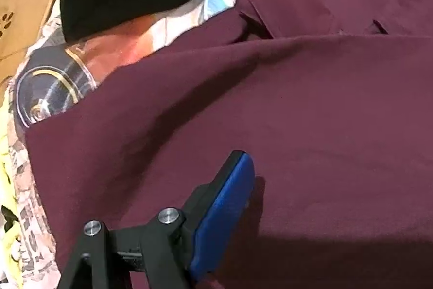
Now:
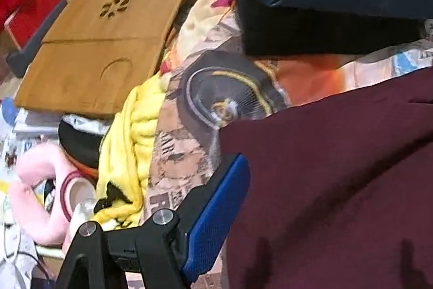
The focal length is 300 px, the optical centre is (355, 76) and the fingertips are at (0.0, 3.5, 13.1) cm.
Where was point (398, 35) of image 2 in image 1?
out of view
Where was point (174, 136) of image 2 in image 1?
[16, 149]
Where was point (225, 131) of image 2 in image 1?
[28, 136]
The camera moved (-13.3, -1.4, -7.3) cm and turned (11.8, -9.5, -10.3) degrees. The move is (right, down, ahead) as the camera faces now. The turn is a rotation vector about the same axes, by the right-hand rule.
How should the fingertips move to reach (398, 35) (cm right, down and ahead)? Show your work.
Same point in image 1: out of view, so can't triangulate
Estimated depth ≈ 36.5 cm
Right of the camera ≈ 5.4 cm
Down from the camera ≈ -5.1 cm
From the fingertips = (right, down, depth) − fingertips = (5.4, -5.1, 36.5) − (0.0, 3.5, 13.1) = (5.4, -8.6, 23.4) cm
Would closing now pinch that exact spot? no
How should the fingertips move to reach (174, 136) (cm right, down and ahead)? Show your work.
Same point in image 1: (16, 149)
Lens distortion: too large to triangulate
Estimated depth ≈ 24.0 cm
Right of the camera ≈ -17.0 cm
Down from the camera ≈ 5.6 cm
From the fingertips = (right, down, depth) − fingertips = (-17.0, 5.6, 24.0) − (0.0, 3.5, 13.1) = (-17.0, 2.1, 10.9) cm
Would closing now pinch that exact spot? no
